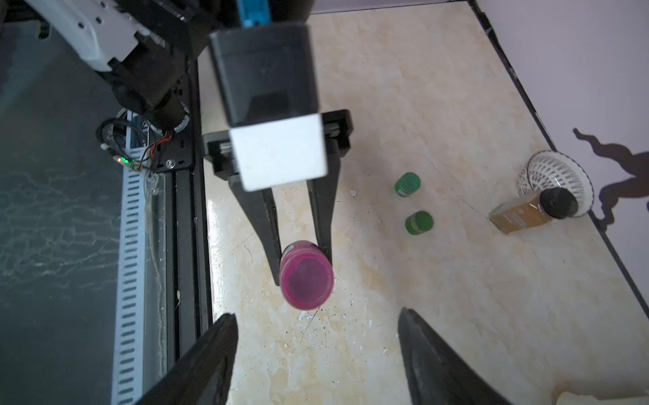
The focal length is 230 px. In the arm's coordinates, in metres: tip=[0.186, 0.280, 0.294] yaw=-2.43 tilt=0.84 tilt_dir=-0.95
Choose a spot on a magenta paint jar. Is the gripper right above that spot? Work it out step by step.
Magenta paint jar: pixel (305, 266)
Spot straight below the gripper: (310, 314)
Gap right in the picture ≈ -0.005 m
Gap up in the picture ≈ 0.025 m
Picture right, in the arm's axes = (cos(yaw), sin(yaw)) = (cos(-2.43), sin(-2.43)) = (-0.757, -0.653)
Picture up, in the arm's axes = (-sin(yaw), cos(yaw)) = (0.653, -0.757)
Move = gap right × picture right + gap up × picture up = -0.005 × (-0.757, -0.653) + 0.025 × (0.653, -0.757) = (0.020, -0.016) m
Target = tip + move = (0.186, 0.280) + (0.020, -0.016) = (0.206, 0.264) m
Length of the move = √(0.020² + (-0.016)²) = 0.026 m
Lined up (within 0.02 m)? 0.026 ≥ 0.02, so no
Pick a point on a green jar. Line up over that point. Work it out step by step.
Green jar: pixel (409, 183)
Spot straight below the gripper: (310, 314)
Gap right in the picture ≈ 0.181 m
Gap up in the picture ≈ 0.175 m
Picture right, in the arm's axes = (cos(yaw), sin(yaw)) = (cos(-2.43), sin(-2.43)) = (-0.757, -0.653)
Picture up, in the arm's axes = (-sin(yaw), cos(yaw)) = (0.653, -0.757)
Move = gap right × picture right + gap up × picture up = 0.181 × (-0.757, -0.653) + 0.175 × (0.653, -0.757) = (-0.023, -0.251) m
Target = tip + move = (0.186, 0.280) + (-0.023, -0.251) = (0.163, 0.029) m
Length of the move = √((-0.023)² + (-0.251)²) = 0.252 m
Lined up to begin with (within 0.02 m)? 0.252 ≥ 0.02, so no
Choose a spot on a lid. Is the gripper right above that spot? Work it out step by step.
Lid: pixel (559, 206)
Spot straight below the gripper: (310, 314)
Gap right in the picture ≈ 0.361 m
Gap up in the picture ≈ 0.119 m
Picture right, in the arm's axes = (cos(yaw), sin(yaw)) = (cos(-2.43), sin(-2.43)) = (-0.757, -0.653)
Picture up, in the arm's axes = (-sin(yaw), cos(yaw)) = (0.653, -0.757)
Move = gap right × picture right + gap up × picture up = 0.361 × (-0.757, -0.653) + 0.119 × (0.653, -0.757) = (-0.196, -0.326) m
Target = tip + move = (0.186, 0.280) + (-0.196, -0.326) = (-0.010, -0.046) m
Length of the move = √((-0.196)² + (-0.326)²) = 0.380 m
Lined up (within 0.02 m)? 0.380 ≥ 0.02, so no
